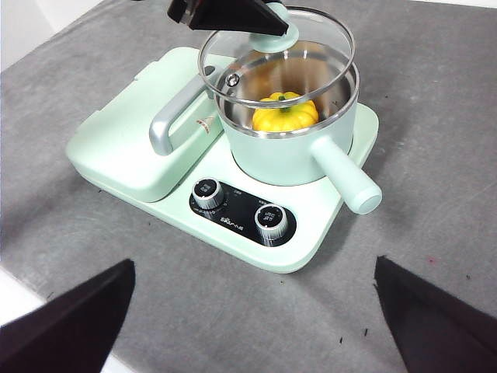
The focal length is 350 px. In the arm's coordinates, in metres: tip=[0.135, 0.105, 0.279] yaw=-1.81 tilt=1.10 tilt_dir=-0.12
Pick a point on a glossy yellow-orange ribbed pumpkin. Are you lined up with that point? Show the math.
Glossy yellow-orange ribbed pumpkin: at (285, 114)
Spot straight below the gripper: below the image
Error right in the image ≈ 0.003 m
Error up in the image ≈ 0.264 m
Image right, in the arm's axes = (cos(yaw), sin(yaw)) = (cos(-1.81), sin(-1.81)) = (-0.237, -0.972)
Image up, in the arm's axes = (-sin(yaw), cos(yaw)) = (0.972, -0.237)
Move = error right × image right + error up × image up = 0.003 × (-0.237, -0.972) + 0.264 × (0.972, -0.237) = (0.256, -0.065) m
Target = tip + move = (0.135, 0.105) + (0.256, -0.065) = (0.391, 0.040) m
Length of the move = √(0.256² + (-0.065)²) = 0.264 m
Lined up (within 0.02 m)? 0.264 ≥ 0.02, so no
